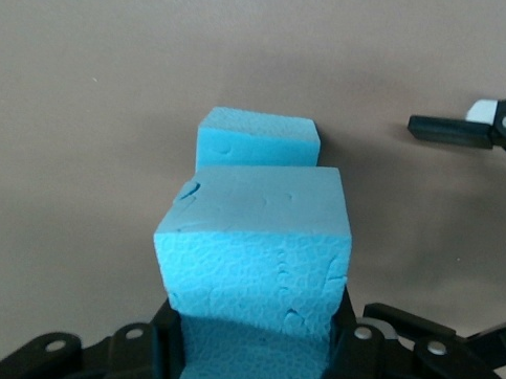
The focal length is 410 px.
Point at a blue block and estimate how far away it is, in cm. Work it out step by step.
Pixel: (234, 135)
Edge pixels: (197, 138), (318, 135)
Size in pixels = sqrt((318 - 197)^2 + (138 - 135)^2) = 121 px
True size: about 6.0 cm
Depth = focal length * true size / size in pixels = 410 * 6.0 / 121 = 20.3 cm
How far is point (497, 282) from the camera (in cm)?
28.1
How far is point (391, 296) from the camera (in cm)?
28.1
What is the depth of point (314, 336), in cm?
12.8
